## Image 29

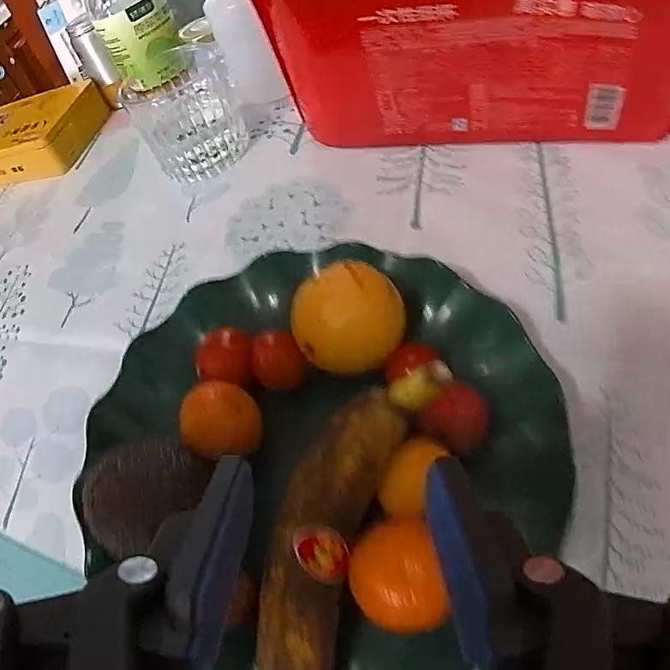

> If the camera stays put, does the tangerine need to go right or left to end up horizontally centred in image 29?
right
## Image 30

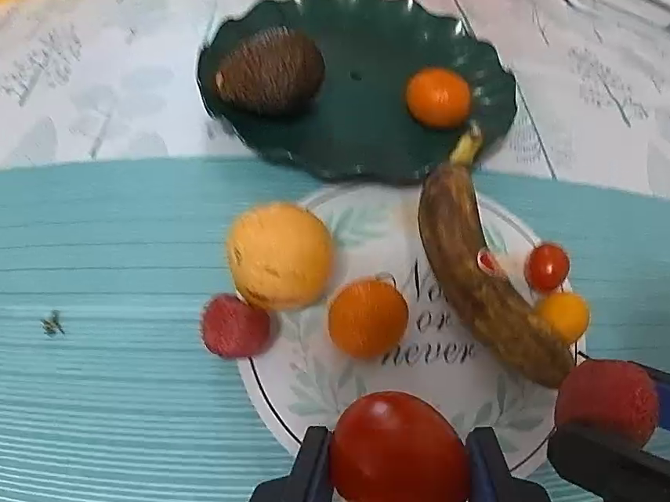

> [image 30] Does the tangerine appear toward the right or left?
right
